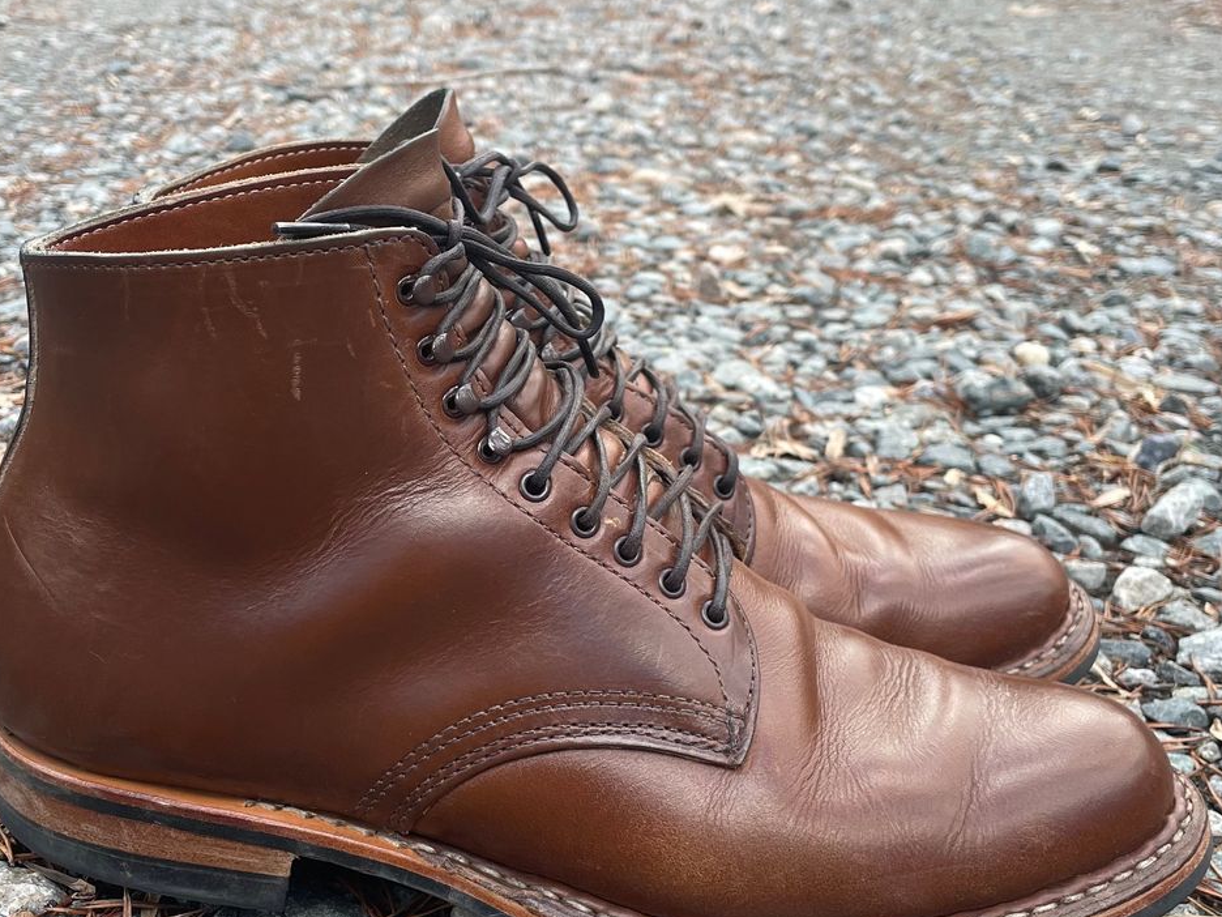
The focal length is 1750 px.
How far does the camera sit from the boot shaft near 307,536? A rough figure will do.
0.41 m
How far apart are the boot shaft near 307,536 and the rubber outsole near 569,916 in real space, point to point? A rough figure will do.
0.11 m
What's the spatial distance between pixel 162,655 and pixel 1004,886? A rough figure will do.
0.21 m
Pixel 875,696: more than 0.74 m from the lens or not? Yes or no?
no
Find the depth of the rubber outsole near 569,916. A rough figure will do.
0.41 m
Estimate the distance from the camera to pixel 162,655. A rough figure will do.
0.42 m
